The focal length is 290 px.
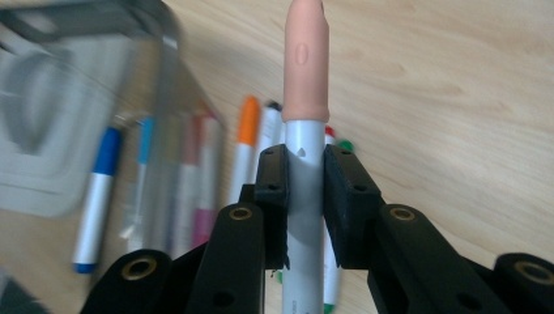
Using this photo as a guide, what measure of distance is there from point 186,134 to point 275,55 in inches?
4.58

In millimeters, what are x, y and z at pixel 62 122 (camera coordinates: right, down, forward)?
(-230, -37, 303)

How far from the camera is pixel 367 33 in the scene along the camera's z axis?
26.9 centimetres

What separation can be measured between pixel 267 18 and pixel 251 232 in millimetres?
279

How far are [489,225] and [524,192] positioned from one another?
3.7 centimetres

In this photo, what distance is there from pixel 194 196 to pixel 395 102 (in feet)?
0.635

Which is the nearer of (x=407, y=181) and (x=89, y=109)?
(x=407, y=181)

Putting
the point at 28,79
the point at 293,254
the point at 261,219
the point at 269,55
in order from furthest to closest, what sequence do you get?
the point at 28,79 → the point at 269,55 → the point at 293,254 → the point at 261,219

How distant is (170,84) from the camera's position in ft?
0.481

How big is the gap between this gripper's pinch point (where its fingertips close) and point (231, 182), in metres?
0.144

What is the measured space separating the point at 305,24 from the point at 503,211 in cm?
21.7

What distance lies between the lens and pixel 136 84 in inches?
12.00

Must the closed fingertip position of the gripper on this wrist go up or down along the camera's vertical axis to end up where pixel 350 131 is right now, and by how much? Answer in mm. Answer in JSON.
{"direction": "up", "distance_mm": 29}

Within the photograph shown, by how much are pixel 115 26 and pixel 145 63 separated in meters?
0.136

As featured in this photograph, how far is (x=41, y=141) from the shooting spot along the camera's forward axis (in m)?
0.302

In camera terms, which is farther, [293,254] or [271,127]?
[271,127]

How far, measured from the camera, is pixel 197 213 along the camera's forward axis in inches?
9.44

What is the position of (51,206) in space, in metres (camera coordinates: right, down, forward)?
(-0.227, 0.050, 0.284)

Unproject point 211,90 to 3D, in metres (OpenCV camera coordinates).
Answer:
(-0.066, -0.066, 0.287)

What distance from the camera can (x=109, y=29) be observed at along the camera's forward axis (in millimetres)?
185

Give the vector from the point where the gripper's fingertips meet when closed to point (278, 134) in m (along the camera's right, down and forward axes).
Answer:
(-0.007, -0.026, 0.138)

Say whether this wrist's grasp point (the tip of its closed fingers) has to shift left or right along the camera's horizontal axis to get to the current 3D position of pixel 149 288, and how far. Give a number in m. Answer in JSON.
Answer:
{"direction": "left", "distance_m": 0.033}

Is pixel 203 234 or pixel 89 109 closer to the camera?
pixel 203 234

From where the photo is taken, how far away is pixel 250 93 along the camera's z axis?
0.278m

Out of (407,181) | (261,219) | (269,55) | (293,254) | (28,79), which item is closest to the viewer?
(261,219)

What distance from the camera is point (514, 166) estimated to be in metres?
0.220

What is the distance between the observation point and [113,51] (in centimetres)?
31.8
